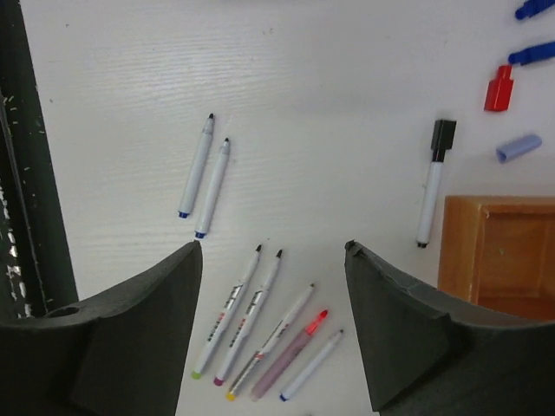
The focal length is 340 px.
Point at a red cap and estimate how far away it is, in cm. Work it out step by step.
Position in the image: (498, 88)
Endpoints: (495, 111), (505, 64)
Apparent span = sqrt((505 - 495)**2 + (111 - 64)**2) = 48 px
True span ~ 3.6 cm
Distance = focal length * true span / apparent span = 340 * 3.6 / 48 = 25.5 cm
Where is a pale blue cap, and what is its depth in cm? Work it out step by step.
Position in the image: (519, 147)
Endpoints: (498, 156), (539, 137)
Apparent span = sqrt((539 - 498)**2 + (156 - 137)**2) = 45 px
True span ~ 3.4 cm
Distance = focal length * true span / apparent span = 340 * 3.4 / 45 = 25.7 cm
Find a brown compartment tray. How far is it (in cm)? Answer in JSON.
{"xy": [499, 256], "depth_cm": 28.2}
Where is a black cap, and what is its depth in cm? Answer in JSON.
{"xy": [443, 135], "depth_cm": 26.1}
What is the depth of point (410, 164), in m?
0.275
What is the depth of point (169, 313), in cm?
10.1
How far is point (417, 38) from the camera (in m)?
0.261
